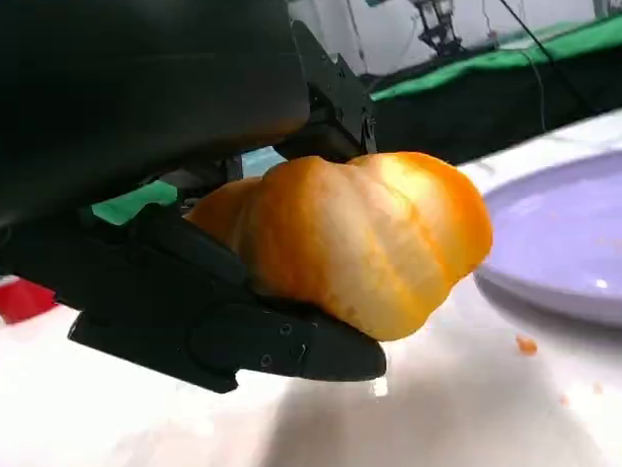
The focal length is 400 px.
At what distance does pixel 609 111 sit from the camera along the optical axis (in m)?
0.741

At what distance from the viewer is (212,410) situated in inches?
8.23

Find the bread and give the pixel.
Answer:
(361, 236)

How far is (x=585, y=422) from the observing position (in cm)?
13.5

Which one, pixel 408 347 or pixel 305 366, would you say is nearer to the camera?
pixel 305 366

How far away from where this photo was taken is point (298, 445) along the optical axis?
0.552 ft

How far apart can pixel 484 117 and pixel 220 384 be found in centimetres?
77.3

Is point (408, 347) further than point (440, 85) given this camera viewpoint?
No

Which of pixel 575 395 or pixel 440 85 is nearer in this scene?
pixel 575 395

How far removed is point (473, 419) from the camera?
0.151m

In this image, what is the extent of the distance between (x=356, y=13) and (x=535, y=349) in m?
2.162

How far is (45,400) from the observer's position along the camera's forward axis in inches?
11.09

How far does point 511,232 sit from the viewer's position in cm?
25.6

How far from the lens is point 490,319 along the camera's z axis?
20.5 centimetres

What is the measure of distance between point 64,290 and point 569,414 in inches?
6.40

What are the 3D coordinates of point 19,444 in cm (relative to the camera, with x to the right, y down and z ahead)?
(-17.6, 12.8, 24.1)

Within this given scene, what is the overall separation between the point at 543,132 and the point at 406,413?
760 mm

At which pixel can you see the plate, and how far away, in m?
[586,232], 0.243 m

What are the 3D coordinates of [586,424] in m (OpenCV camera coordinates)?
(0.094, 0.066, 0.134)
